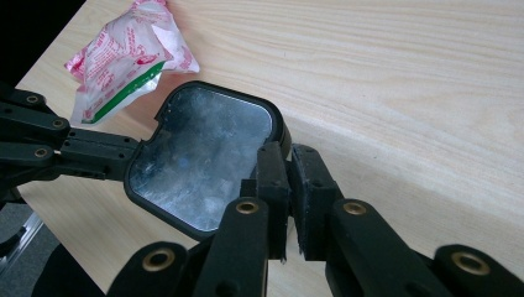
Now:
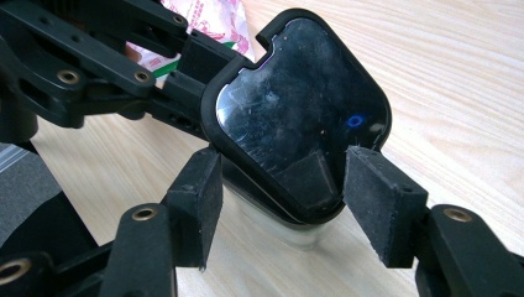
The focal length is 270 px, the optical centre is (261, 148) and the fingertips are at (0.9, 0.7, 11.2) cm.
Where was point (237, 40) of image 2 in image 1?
[170, 57]
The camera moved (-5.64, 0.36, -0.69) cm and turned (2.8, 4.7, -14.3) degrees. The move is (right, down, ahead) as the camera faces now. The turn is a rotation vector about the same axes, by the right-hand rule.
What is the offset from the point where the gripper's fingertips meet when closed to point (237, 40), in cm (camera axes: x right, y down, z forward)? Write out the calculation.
Same point in image 1: (170, 57)
Lens distortion: small
Without the rotation = (170, 57) rotated by (-2.8, -4.7, 14.3) degrees = (171, 47)
Disparity in x = 171 - 237 = -66 px
Pixels from centre = 171 - 261 = -90 px
Depth = (focal length * move right - pixels from centre * move ahead) / disparity = (270 * (-5.64) - (-90) * (-0.69)) / (-66) = (-1522.8 - 62.1) / (-66) = -1584.9 / (-66) = 24.0 cm
Right of the camera = (x - centre x) * depth / focal length = (237 - 261) * 24.0 / 270 = -2.1 cm
Down from the camera = (y - centre y) * depth / focal length = (40 - 148) * 24.0 / 270 = -9.6 cm
From the fingertips = (right, down, depth) - fingertips = (-2.1, -9.6, 24.0) - (0.9, 0.7, 11.2) = (-3.0, -10.3, 12.8) cm
Is that point where the fingertips would close? no
